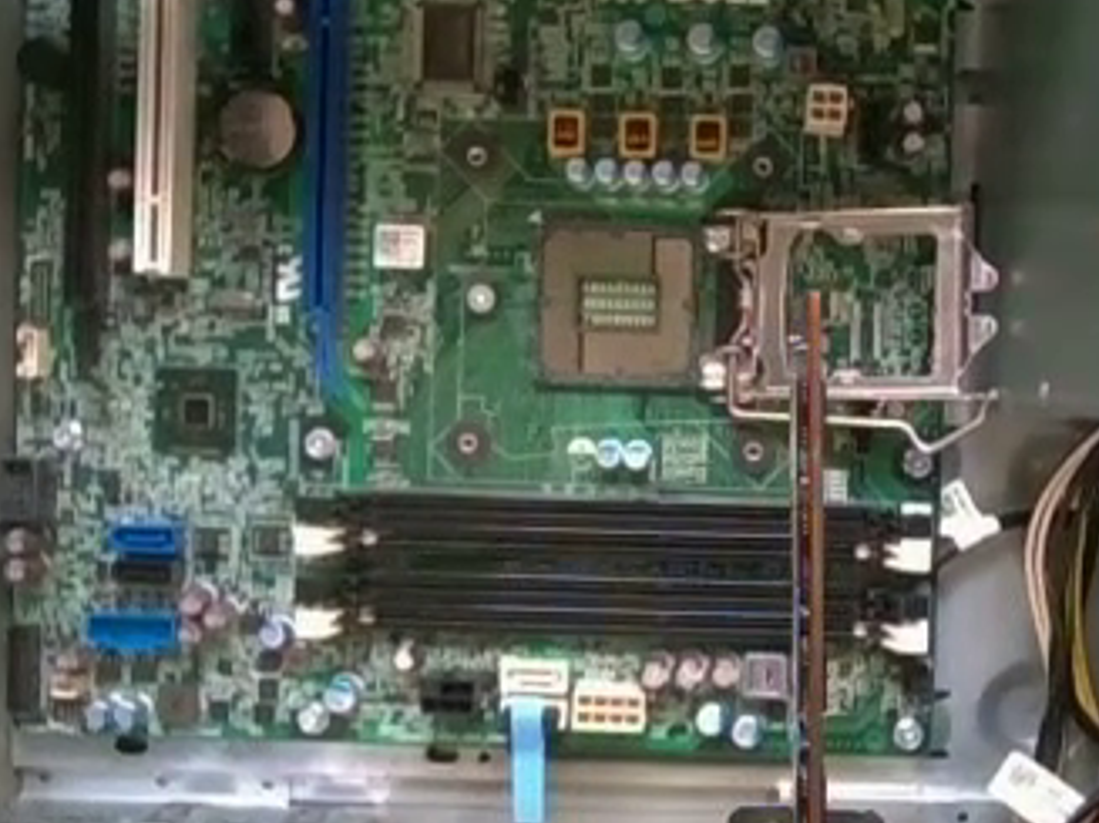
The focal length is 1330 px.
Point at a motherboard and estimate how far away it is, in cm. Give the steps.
Position in the image: (438, 183)
Opposite edges: (22, 267), (984, 329)
Span in pixels = sqrt((984 - 22)^2 + (329 - 267)^2) = 964 px
Real span ≈ 25.1 cm
Depth = focal length * real span / span in pixels = 1330 * 25.1 / 964 = 34.6 cm
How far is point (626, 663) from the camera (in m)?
0.350
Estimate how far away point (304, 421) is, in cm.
35.1
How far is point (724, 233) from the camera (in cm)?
34.9
